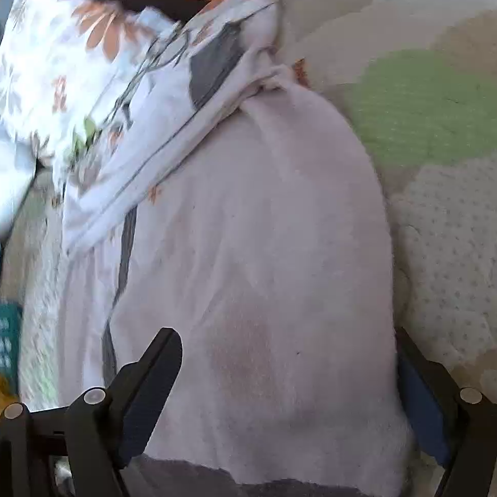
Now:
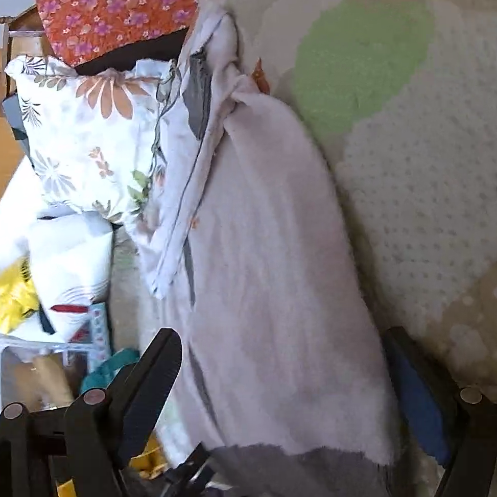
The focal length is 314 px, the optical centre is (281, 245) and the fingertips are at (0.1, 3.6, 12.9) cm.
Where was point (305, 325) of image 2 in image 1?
[329, 349]
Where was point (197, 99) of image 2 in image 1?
[212, 68]
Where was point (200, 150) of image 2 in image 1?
[193, 119]
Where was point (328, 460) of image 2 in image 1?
[288, 494]
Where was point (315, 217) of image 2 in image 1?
[362, 237]
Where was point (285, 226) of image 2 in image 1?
[319, 234]
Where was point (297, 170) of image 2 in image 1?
[347, 181]
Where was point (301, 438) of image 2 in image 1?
[265, 467]
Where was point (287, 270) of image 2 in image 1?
[310, 282]
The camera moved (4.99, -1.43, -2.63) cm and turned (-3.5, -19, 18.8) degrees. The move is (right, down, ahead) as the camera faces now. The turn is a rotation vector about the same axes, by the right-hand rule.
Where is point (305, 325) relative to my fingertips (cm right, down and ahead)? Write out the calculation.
In image 1: (329, 349)
Lens distortion: small
Without the rotation = (329, 349) rotated by (3.5, 19, -18.8) degrees = (475, 299)
Parallax in x = 475 - 305 = 170 px
Pixels from centre = 475 - 281 = 194 px
Depth = (focal length * move right - pixels from centre * move ahead) / parallax = (314 * 4.99 - 194 * (-2.63)) / 170 = (1566.86 - (-510.22)) / 170 = 2077.08 / 170 = 12.2 cm
Right of the camera = (x - centre x) * depth / focal length = (305 - 281) * 12.2 / 314 = 0.9 cm
Down from the camera = (y - centre y) * depth / focal length = (325 - 245) * 12.2 / 314 = 3.1 cm
From the fingertips = (right, down, depth) - fingertips = (0.9, 3.1, 12.2) - (0.1, 3.6, 12.9) = (0.8, -0.5, -0.7) cm
Between the fingers? yes
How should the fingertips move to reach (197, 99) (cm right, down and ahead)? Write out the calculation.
In image 1: (212, 68)
Lens distortion: too large to triangulate
Estimated depth ~ 27.3 cm
Right of the camera ~ -8.2 cm
Down from the camera ~ -14.1 cm
From the fingertips = (right, down, depth) - fingertips = (-8.2, -14.1, 27.3) - (0.1, 3.6, 12.9) = (-8.3, -17.7, 14.4) cm
Between the fingers? no
